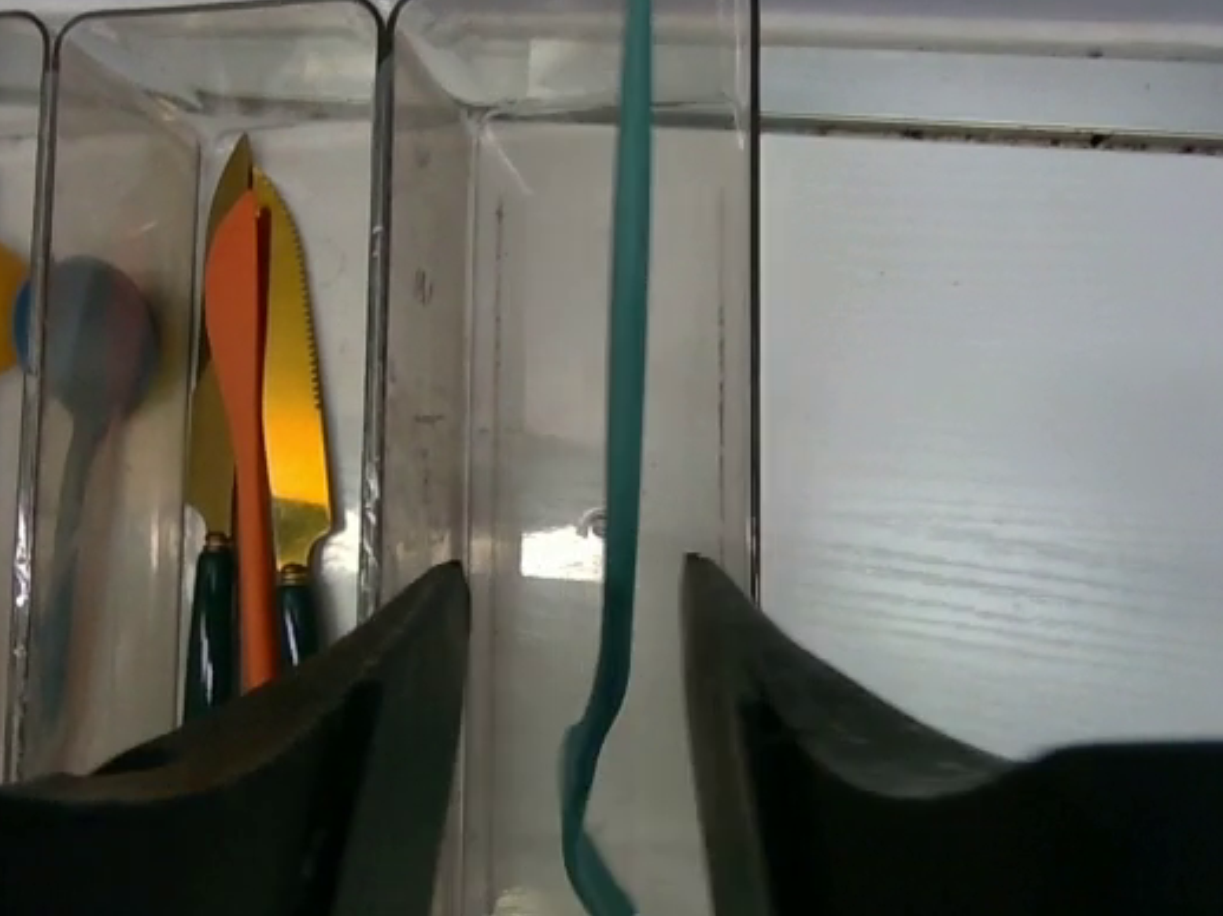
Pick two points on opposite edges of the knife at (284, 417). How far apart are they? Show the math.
Real size ≈ 1.7 cm
Opposite edges: (263, 419), (322, 415)
Size in pixels = sqrt((322 - 263)^2 + (419 - 415)^2) = 59 px
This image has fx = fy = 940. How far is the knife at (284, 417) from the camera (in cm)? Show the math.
Depth = focal length * real size / size in pixels = 940 * 1.7 / 59 = 27.1 cm
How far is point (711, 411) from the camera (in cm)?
23.8
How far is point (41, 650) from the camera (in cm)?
20.7
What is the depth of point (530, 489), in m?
0.244
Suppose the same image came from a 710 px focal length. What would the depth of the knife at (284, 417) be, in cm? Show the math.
Depth = focal length * real size / size in pixels = 710 * 1.7 / 59 = 20.5 cm
